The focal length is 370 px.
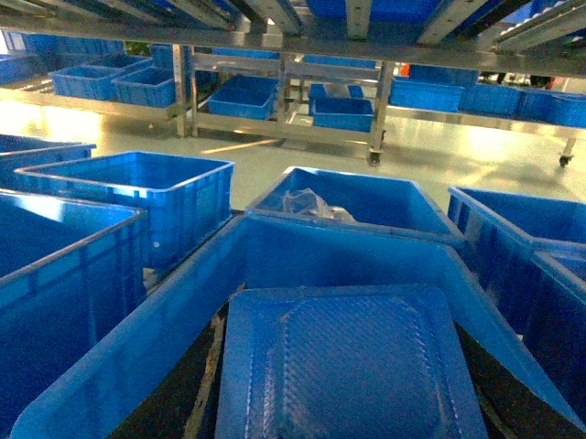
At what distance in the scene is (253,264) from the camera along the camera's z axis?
1.956 ft

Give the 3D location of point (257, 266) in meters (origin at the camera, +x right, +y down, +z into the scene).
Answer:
(-0.070, 0.062, 0.596)

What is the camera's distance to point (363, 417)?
61 millimetres

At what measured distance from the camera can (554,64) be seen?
2.529ft

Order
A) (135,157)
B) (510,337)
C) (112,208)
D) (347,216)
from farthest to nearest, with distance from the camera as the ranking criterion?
1. (135,157)
2. (347,216)
3. (112,208)
4. (510,337)

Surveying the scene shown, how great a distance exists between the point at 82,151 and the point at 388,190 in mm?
881

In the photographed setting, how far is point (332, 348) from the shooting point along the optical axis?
0.067 meters

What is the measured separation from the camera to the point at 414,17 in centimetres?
71.7

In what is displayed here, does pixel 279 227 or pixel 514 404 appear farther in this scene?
pixel 279 227

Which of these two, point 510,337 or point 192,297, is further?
point 192,297

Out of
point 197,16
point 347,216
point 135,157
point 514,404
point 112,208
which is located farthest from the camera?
point 135,157

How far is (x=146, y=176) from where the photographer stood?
3.577 feet

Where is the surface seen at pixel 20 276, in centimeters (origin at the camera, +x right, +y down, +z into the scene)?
(-26.3, 4.6, 34.4)

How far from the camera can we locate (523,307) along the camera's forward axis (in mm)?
575

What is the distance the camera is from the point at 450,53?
2.592 feet

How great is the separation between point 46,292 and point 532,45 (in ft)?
2.874

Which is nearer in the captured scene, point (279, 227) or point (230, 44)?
point (279, 227)

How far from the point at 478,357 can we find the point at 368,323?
0.071 ft

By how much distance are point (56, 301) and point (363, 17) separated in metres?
0.633

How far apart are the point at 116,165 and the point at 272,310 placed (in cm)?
106.3

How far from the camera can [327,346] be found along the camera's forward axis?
0.067m

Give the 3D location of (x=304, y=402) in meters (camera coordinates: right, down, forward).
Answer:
(0.001, 0.029, 0.061)

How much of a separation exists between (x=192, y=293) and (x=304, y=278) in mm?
239
